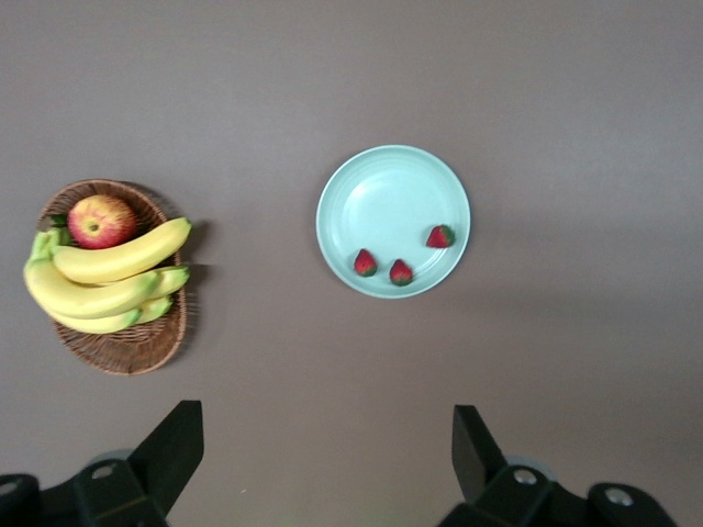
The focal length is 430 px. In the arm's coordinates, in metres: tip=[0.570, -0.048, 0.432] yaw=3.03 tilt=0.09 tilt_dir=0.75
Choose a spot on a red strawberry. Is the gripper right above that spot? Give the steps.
Red strawberry: pixel (365, 264)
Spot straight below the gripper: (366, 265)
Error right in the picture: about -0.001 m
Error up in the picture: about 0.003 m
Picture right, in the arm's axes = (cos(yaw), sin(yaw)) = (cos(3.03), sin(3.03)) = (-0.994, 0.111)
Picture up, in the arm's axes = (-sin(yaw), cos(yaw)) = (-0.111, -0.994)
Move = error right * picture right + error up * picture up = -0.001 * (-0.994, 0.111) + 0.003 * (-0.111, -0.994) = (0.001, -0.003) m
New position = tip + move = (0.570, -0.048) + (0.001, -0.003) = (0.571, -0.051) m
Length of the move = sqrt(0.001^2 + (-0.003)^2) = 0.003 m
Lined up (within 0.02 m)? 0.003 < 0.02, so yes
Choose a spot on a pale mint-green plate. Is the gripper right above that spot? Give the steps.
Pale mint-green plate: pixel (385, 200)
Spot straight below the gripper: (366, 265)
Error right in the picture: about 0.026 m
Error up in the picture: about 0.085 m
Picture right, in the arm's axes = (cos(yaw), sin(yaw)) = (cos(3.03), sin(3.03)) = (-0.994, 0.111)
Picture up, in the arm's axes = (-sin(yaw), cos(yaw)) = (-0.111, -0.994)
Move = error right * picture right + error up * picture up = 0.026 * (-0.994, 0.111) + 0.085 * (-0.111, -0.994) = (-0.035, -0.082) m
New position = tip + move = (0.570, -0.048) + (-0.035, -0.082) = (0.535, -0.130) m
Length of the move = sqrt((-0.035)^2 + (-0.082)^2) = 0.089 m
Lined up (within 0.02 m)? 0.089 >= 0.02, so no
